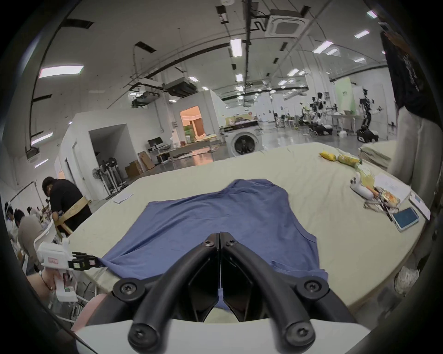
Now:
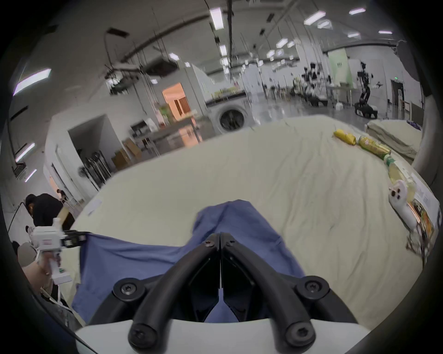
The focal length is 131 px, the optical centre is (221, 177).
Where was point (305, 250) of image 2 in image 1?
[290, 205]
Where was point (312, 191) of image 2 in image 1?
[296, 183]
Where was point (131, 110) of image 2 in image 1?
[149, 125]
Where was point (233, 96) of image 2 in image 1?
[246, 123]
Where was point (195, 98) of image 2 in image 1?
[210, 121]
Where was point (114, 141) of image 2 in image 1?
[130, 151]
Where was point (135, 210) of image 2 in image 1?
[175, 196]
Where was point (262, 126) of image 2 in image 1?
[269, 150]
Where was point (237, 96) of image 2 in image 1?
[250, 124]
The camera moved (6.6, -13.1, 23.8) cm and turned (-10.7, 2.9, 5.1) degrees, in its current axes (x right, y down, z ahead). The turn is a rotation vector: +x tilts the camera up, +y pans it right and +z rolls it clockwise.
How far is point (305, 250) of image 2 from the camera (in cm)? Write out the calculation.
Match in image 1: (290, 205)
Lens distortion: too large to triangulate
Depth by eye ~ 17.7 cm
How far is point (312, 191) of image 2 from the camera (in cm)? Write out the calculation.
Match in image 1: (296, 183)
Lens distortion: too large to triangulate
Depth by eye ~ 27.2 cm
